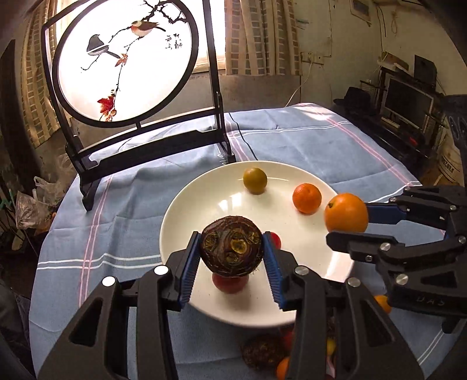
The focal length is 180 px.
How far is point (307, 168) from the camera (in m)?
0.34
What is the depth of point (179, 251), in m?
0.10
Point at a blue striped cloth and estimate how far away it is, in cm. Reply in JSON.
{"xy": [114, 239], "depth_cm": 23.4}
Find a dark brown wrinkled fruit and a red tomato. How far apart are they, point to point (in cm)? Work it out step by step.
Dark brown wrinkled fruit: at (231, 250), depth ≈ 10.3 cm
Red tomato: at (231, 285), depth ≈ 16.3 cm
Offset across the image ≈ 5.9 cm
Depth offset = 16.3 − 10.3 = 6.0 cm
Distance = √(offset across the image² + depth offset²) = √(5.9² + 6.0²) = 8.4 cm
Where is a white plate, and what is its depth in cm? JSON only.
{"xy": [218, 194], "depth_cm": 29.1}
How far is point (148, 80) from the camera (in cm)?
26.6
